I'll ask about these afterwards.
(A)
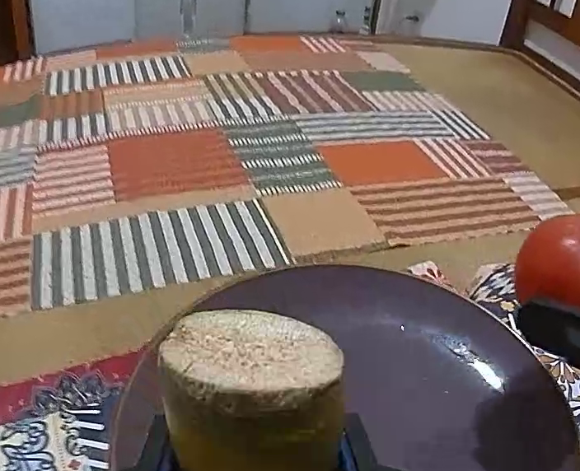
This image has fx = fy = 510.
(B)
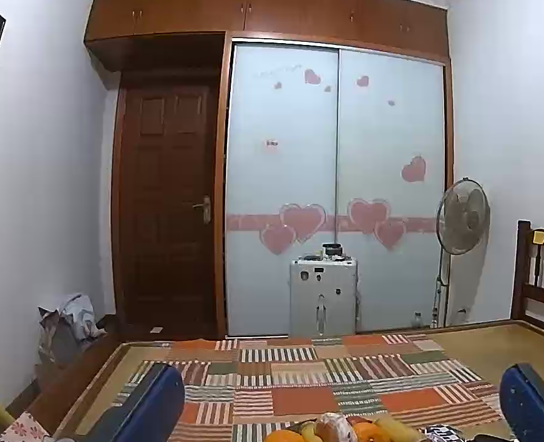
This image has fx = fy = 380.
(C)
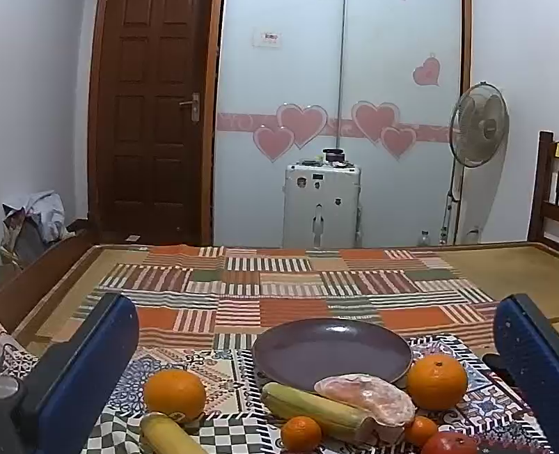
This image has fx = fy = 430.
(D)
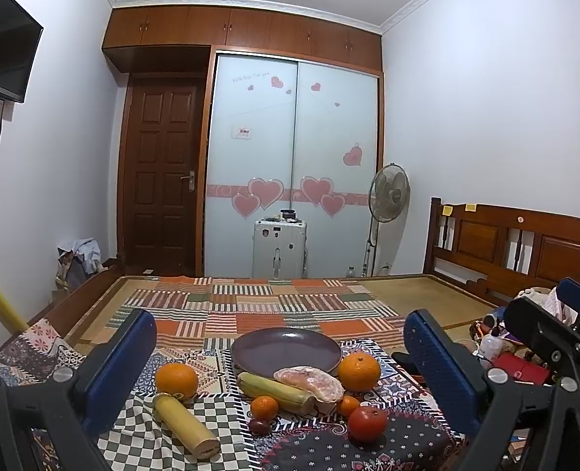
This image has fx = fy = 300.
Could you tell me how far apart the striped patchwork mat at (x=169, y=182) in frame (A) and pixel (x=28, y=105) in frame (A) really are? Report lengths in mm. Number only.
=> 399
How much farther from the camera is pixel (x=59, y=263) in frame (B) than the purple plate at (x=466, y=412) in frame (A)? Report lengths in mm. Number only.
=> 1907
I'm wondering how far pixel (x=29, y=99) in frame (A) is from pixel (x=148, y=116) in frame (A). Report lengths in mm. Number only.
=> 261
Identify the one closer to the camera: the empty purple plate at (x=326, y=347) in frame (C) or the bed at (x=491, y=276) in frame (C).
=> empty purple plate
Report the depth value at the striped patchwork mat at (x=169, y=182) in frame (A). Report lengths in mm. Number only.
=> 661
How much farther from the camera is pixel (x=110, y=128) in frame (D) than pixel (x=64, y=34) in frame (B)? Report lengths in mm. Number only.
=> 532
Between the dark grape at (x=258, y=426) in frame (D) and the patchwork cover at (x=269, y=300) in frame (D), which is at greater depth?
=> patchwork cover
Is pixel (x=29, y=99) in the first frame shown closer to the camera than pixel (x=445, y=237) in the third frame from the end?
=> Yes.
